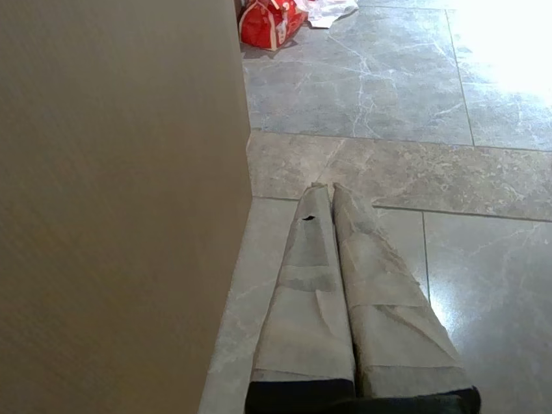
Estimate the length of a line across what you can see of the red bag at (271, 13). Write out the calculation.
Real size ≈ 19.7 cm
Edge pixels: (246, 7), (303, 21)
Size in the image = sqrt((303 - 246)^2 + (21 - 7)^2) = 59 px
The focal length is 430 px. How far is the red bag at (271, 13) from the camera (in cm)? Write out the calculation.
Distance from the camera = focal length * real size / size in the image = 430 * 19.7 / 59 = 143.6 cm
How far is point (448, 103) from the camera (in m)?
1.246
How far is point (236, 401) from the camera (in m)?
0.719
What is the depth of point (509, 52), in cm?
142.0
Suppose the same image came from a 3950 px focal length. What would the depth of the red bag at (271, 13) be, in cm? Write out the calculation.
Distance from the camera = focal length * real size / size in the image = 3950 * 19.7 / 59 = 1318.9 cm
